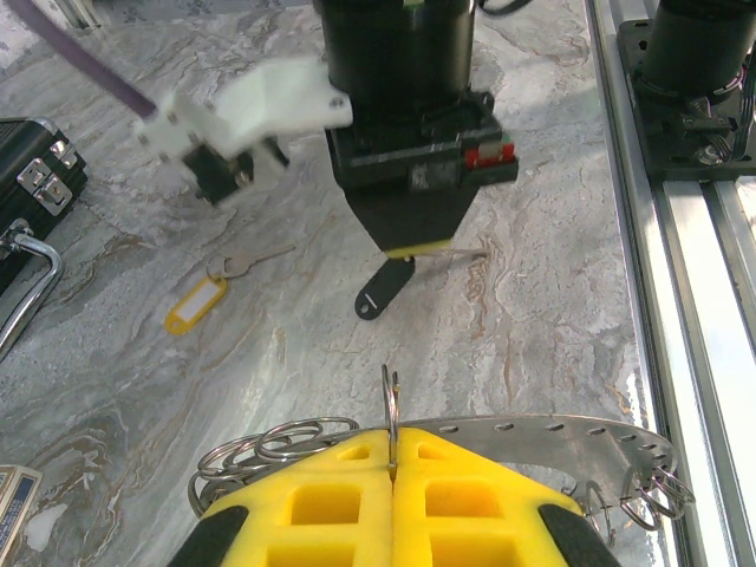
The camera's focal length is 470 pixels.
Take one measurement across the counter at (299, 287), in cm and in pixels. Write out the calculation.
Real size ≈ 39.0 cm
Edges: (41, 309), (624, 261)
Size in pixels = √((624 - 41)² + (309 - 261)²) = 585 px
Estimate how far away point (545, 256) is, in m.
0.282
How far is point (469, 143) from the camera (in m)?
0.166
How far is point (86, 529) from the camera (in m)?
0.229
